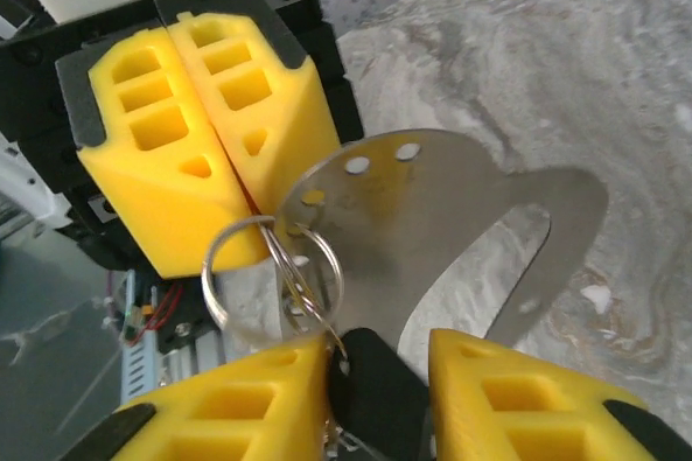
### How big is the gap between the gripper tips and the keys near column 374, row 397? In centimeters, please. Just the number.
1.0

